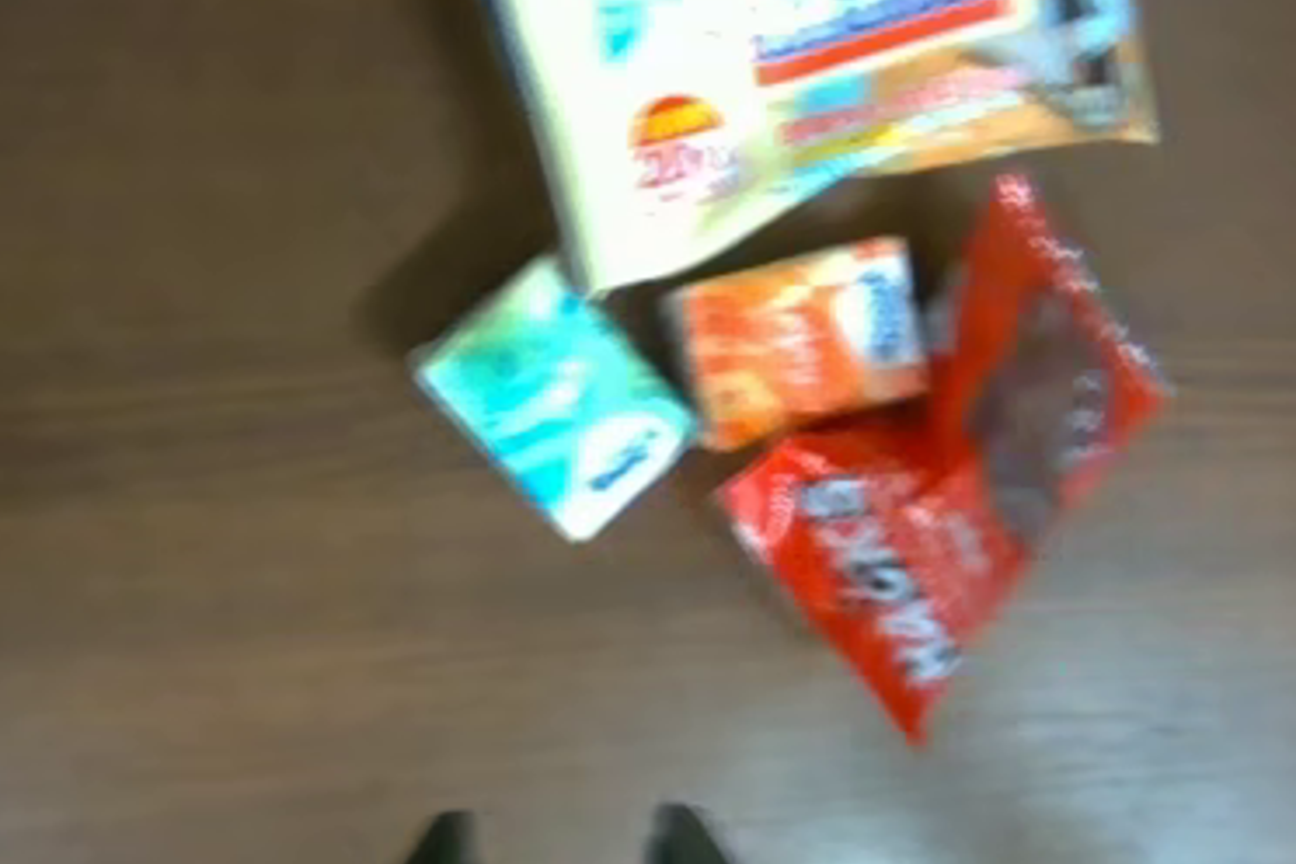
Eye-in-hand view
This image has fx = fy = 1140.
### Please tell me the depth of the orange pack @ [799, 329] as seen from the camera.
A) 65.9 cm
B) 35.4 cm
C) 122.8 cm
B

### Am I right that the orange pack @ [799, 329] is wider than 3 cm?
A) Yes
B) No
A

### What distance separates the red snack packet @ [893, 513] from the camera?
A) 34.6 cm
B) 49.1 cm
A

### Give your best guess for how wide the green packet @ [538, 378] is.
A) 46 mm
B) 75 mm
B

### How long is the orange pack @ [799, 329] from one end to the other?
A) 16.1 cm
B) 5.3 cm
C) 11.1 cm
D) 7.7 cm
D

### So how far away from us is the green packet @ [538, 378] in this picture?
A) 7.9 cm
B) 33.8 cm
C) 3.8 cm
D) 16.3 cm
B

